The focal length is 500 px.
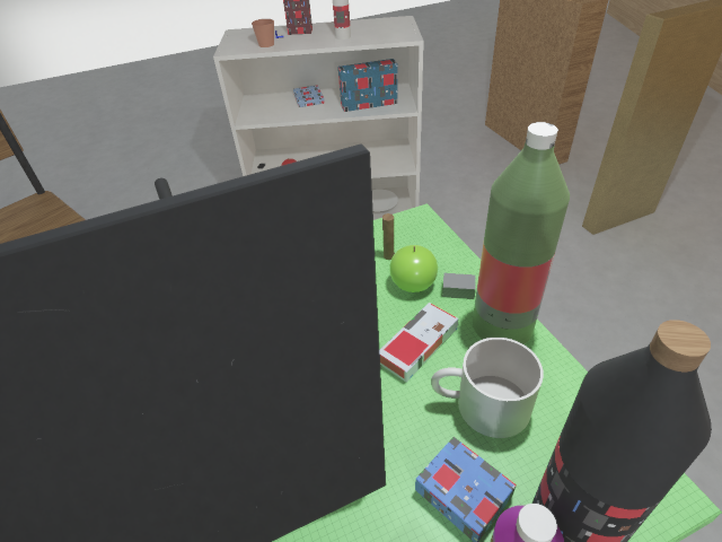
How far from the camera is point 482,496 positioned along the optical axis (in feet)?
1.73

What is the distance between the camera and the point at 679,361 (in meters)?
0.31

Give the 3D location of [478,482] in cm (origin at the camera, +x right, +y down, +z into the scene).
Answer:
(12.7, 22.8, 53.9)

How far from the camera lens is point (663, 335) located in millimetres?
320

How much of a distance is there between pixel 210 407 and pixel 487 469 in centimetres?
38.3

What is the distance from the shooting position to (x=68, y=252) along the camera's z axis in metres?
0.19

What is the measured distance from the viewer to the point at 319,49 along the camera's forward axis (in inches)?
72.14

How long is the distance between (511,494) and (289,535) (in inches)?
9.60

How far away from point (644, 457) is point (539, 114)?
2.56 metres

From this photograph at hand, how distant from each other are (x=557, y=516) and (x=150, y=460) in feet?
1.20

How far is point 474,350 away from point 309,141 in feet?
6.48

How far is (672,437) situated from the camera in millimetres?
334

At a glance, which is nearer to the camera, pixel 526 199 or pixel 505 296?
pixel 526 199

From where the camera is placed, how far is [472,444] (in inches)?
23.74

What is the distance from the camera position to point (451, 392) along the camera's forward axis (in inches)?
24.80

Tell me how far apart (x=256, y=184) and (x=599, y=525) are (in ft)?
1.35

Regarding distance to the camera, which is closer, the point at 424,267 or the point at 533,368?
the point at 533,368

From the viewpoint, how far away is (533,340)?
0.71 metres

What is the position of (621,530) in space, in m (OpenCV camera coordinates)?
(0.218, 0.217, 0.419)

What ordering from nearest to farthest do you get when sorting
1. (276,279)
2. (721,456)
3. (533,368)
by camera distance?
(276,279) < (533,368) < (721,456)

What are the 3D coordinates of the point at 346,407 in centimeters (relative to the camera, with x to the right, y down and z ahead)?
(-0.9, 9.0, 33.1)

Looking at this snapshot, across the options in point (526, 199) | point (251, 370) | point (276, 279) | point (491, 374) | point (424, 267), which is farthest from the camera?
point (424, 267)

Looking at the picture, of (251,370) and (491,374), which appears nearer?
(251,370)
